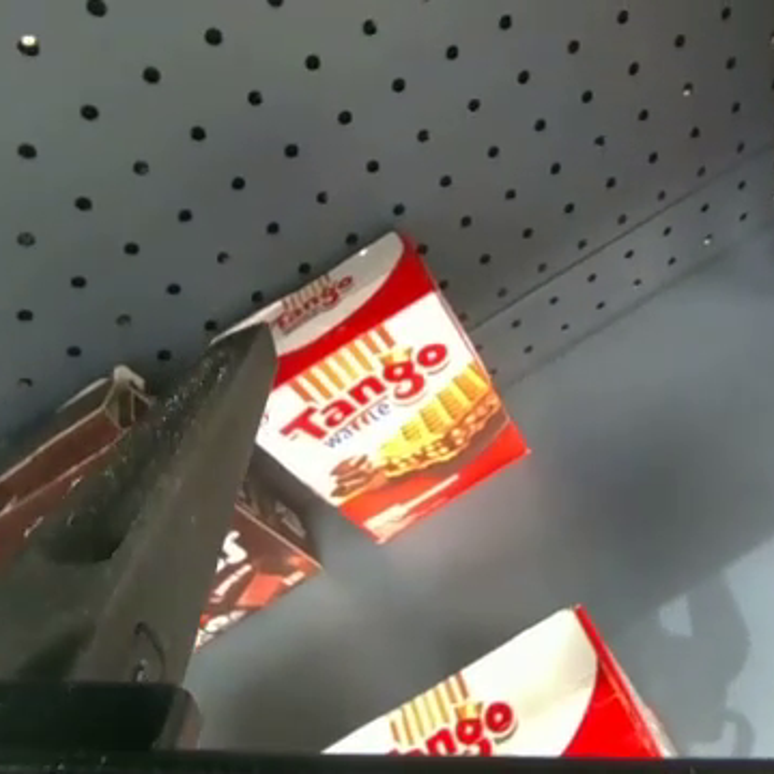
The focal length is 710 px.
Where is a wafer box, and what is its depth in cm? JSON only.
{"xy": [385, 398], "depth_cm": 31.9}
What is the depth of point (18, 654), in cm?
6.5
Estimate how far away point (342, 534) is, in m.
0.402
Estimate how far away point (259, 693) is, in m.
0.362
